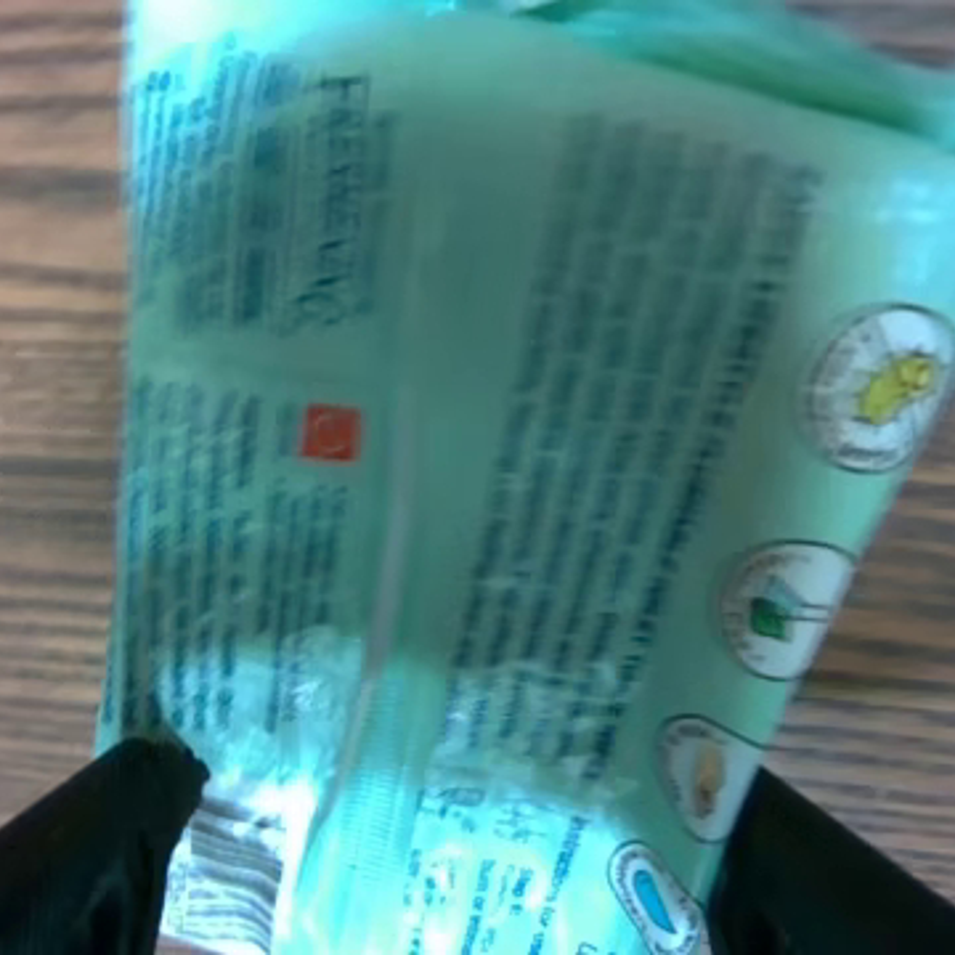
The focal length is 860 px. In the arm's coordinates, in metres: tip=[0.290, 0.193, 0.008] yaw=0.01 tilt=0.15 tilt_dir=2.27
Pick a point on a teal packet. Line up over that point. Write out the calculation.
Teal packet: at (579, 250)
Going straight down, the gripper lands at: (436, 790)
Gap right in the picture ~ 0.013 m
Gap up in the picture ~ 0.058 m
Picture right, in the arm's axes = (cos(yaw), sin(yaw)) = (cos(0.01), sin(0.01)) = (1.000, 0.010)
Picture up, in the arm's axes = (-sin(yaw), cos(yaw)) = (-0.010, 1.000)
Move = gap right * picture right + gap up * picture up = 0.013 * (1.000, 0.010) + 0.058 * (-0.010, 1.000) = (0.012, 0.058) m
New position = tip + move = (0.290, 0.193) + (0.012, 0.058) = (0.302, 0.251) m
Distance to move = sqrt(0.012**2 + 0.058**2) = 0.059 m
Already lined up (within 0.02 m)? 0.059 >= 0.02, so no
